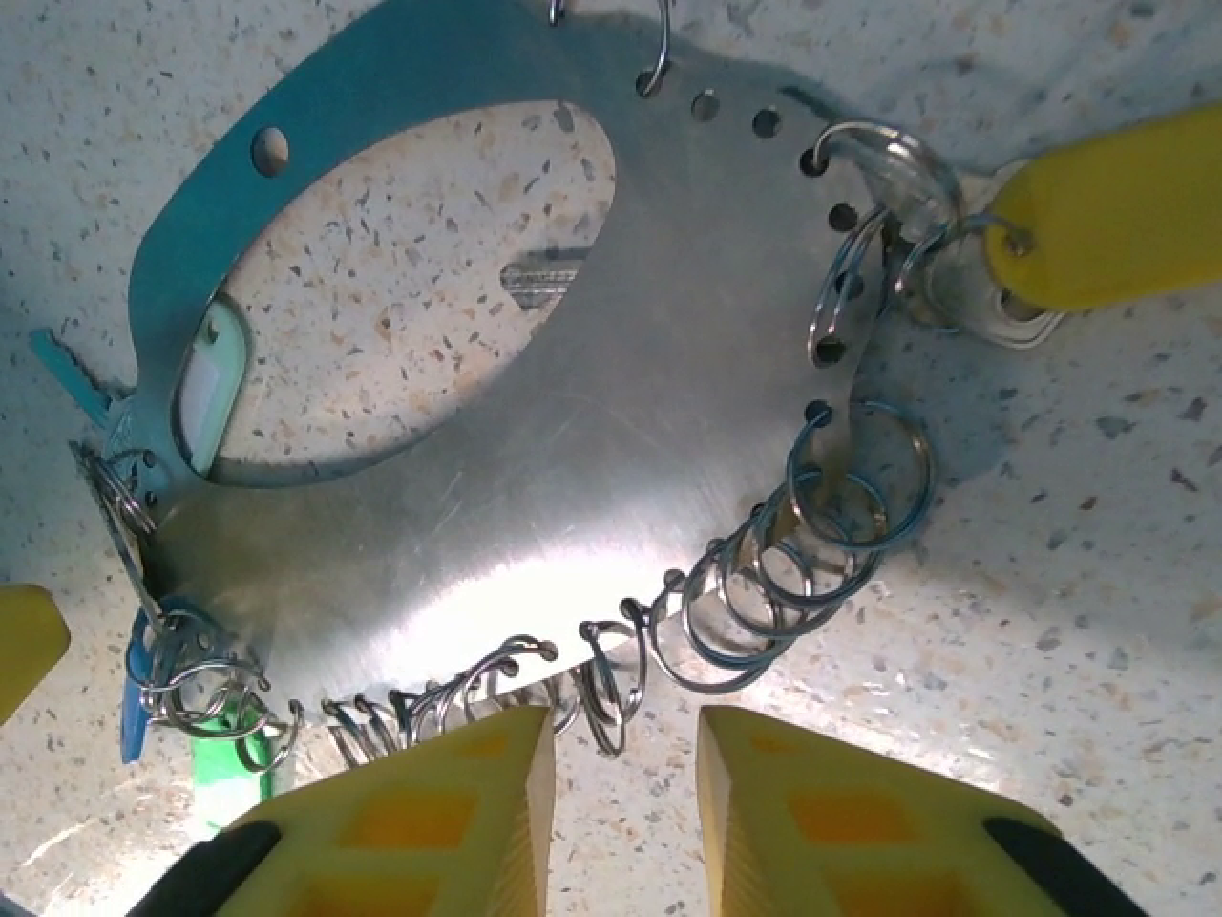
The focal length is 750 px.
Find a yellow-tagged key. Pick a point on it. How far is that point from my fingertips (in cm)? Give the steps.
Where the fingertips would meet: pixel (624, 744), depth: about 9.3 cm
Yellow-tagged key: pixel (1117, 209), depth: about 9.6 cm
Ahead = object depth - fingertip depth = 9.6 - 9.3 = 0.3 cm
Right of the fingertips: about 6.4 cm
Down from the fingertips: about -6.8 cm
Distance = sqrt(ahead^2 + right^2 + down^2) = sqrt(0.3^2 + 6.4^2 + (-6.8)^2) = 9.3 cm
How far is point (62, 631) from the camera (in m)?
0.160
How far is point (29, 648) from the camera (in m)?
0.150
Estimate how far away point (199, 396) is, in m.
0.162
